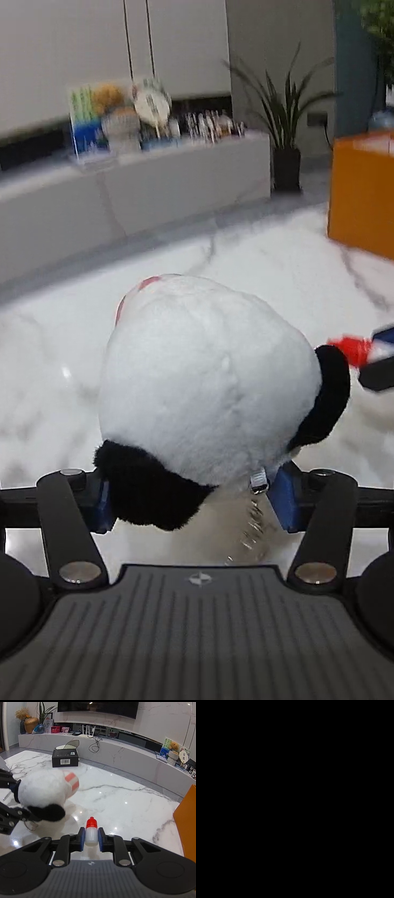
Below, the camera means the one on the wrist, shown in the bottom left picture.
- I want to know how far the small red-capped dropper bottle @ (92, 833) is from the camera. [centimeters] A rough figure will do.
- Roughly 14 cm
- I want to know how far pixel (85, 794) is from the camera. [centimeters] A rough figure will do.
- Roughly 31 cm
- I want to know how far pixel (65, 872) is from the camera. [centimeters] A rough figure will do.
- Roughly 4 cm
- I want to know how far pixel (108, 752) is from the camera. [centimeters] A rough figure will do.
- Roughly 135 cm
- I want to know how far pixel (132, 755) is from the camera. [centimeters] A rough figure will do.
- Roughly 124 cm
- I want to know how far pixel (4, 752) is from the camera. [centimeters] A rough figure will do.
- Roughly 169 cm
